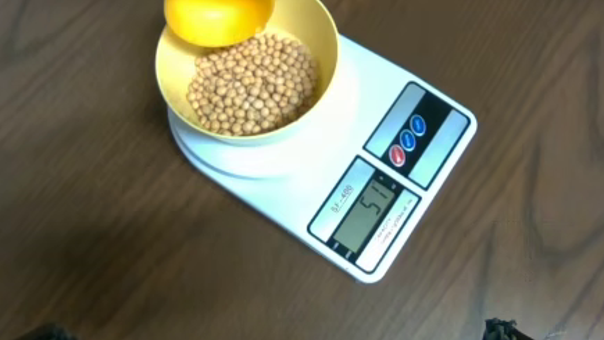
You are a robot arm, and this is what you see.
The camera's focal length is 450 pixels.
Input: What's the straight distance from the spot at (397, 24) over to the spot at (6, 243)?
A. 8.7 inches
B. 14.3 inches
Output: B
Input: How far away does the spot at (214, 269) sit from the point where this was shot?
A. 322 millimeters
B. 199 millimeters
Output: A
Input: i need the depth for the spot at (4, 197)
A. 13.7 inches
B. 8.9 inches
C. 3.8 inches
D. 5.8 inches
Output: A
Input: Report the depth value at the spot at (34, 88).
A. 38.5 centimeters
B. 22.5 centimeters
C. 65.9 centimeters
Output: A
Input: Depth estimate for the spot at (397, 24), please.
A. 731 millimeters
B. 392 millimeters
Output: B
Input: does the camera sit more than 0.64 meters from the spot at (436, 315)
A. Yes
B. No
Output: B
